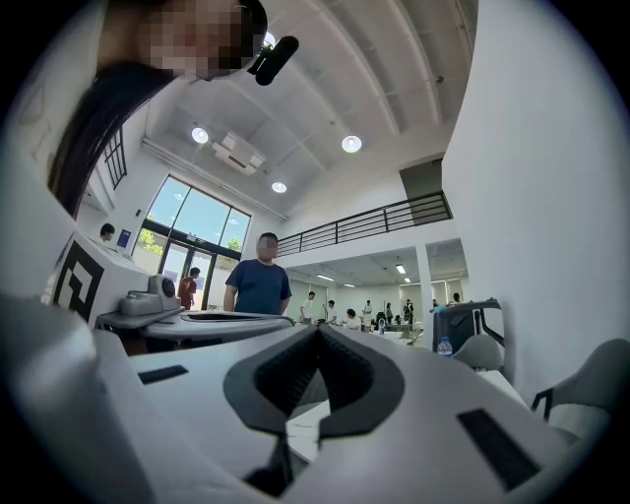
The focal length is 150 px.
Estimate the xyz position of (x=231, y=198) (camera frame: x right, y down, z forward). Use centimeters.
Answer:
(-333.1, -208.4, 512.6)

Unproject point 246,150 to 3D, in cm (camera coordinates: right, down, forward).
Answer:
(-217.9, -312.1, 378.3)

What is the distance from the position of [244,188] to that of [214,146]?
1907mm

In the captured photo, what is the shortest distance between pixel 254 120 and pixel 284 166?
1.97 meters

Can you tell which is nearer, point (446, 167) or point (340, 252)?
point (446, 167)

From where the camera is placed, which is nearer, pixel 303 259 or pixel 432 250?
pixel 432 250

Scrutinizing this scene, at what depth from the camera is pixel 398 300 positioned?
235.65 inches

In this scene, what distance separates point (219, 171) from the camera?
4.43 meters

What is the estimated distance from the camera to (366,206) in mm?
4220

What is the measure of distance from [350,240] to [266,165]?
4.28 m

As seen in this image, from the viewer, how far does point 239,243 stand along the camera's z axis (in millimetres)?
5331

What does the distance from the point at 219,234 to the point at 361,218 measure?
4.88 m

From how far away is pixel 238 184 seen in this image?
197.56 inches

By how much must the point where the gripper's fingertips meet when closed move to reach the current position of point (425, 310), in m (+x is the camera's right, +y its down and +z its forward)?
(2.188, 1.131, 2.414)

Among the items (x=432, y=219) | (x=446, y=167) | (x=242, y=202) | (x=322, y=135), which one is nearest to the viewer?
(x=446, y=167)

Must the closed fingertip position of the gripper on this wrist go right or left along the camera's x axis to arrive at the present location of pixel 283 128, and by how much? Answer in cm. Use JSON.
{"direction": "left", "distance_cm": 106.5}

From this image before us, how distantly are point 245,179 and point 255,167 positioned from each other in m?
1.10

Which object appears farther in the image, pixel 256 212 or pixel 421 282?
pixel 256 212

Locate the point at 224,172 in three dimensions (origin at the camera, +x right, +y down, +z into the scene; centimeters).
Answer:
(-342.6, -292.9, 459.9)

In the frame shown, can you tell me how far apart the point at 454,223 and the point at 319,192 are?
453.3 centimetres

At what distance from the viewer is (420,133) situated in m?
3.38

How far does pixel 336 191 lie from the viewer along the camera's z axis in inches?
200.58

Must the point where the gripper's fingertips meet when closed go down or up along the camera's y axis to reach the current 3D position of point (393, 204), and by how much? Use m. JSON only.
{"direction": "up", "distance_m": 1.334}

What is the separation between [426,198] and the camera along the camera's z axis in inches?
125.87

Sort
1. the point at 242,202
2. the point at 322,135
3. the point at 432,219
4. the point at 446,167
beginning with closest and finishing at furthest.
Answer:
the point at 446,167 → the point at 432,219 → the point at 322,135 → the point at 242,202

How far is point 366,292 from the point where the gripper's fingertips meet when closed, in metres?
7.41

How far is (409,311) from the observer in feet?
17.75
